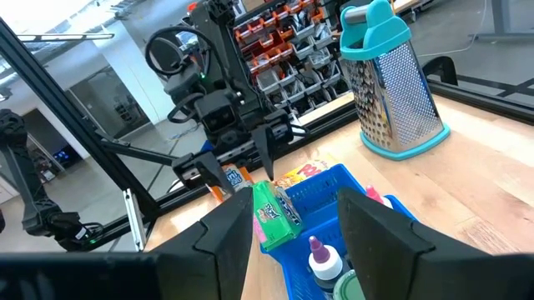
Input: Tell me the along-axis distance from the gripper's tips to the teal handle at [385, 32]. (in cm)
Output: Estimated 31.7 centimetres.
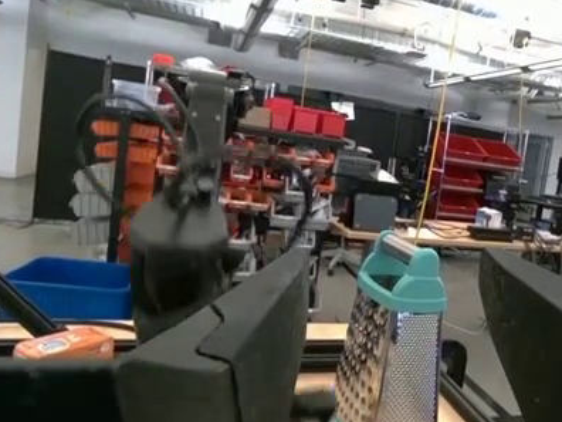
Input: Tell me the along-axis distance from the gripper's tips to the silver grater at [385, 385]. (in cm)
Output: Estimated 30.1 centimetres.
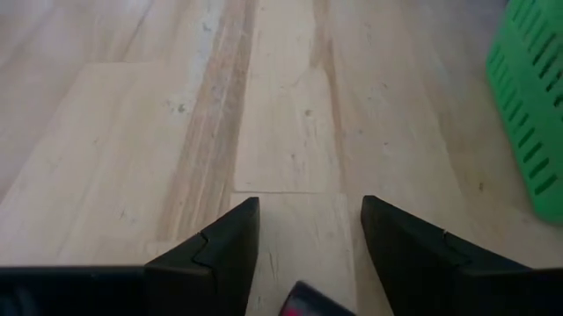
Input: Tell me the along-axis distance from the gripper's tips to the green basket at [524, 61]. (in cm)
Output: Estimated 4.3 centimetres.
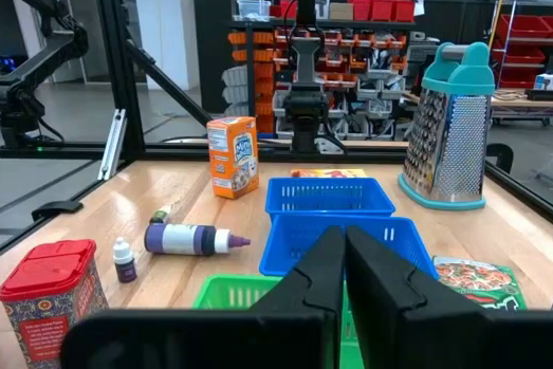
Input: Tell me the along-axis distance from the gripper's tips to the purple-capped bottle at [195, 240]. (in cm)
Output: Estimated 24.4 centimetres.
